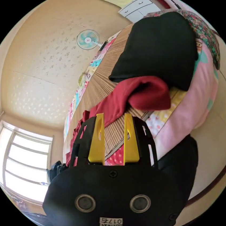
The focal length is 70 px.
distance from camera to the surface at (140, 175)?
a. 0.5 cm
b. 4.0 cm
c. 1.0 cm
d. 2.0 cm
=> b.
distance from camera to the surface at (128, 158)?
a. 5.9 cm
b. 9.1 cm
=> a.
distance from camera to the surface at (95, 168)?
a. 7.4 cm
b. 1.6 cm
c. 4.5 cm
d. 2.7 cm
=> c.
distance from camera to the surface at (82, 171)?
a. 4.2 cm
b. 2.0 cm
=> a.
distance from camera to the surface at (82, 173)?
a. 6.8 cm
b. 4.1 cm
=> b.
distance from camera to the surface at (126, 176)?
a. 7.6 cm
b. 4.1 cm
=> b.
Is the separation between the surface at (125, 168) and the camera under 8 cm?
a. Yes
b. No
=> a.
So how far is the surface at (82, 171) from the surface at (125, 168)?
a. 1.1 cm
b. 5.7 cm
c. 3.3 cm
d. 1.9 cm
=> c.
